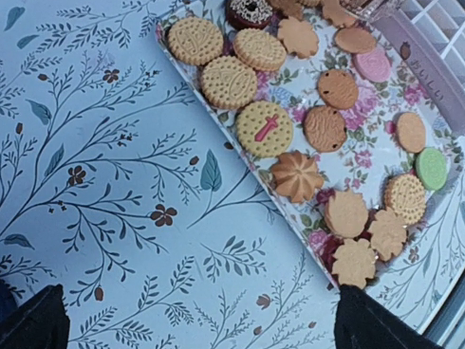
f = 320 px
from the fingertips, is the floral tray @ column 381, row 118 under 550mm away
Yep.
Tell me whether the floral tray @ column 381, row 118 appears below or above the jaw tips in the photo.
Above.
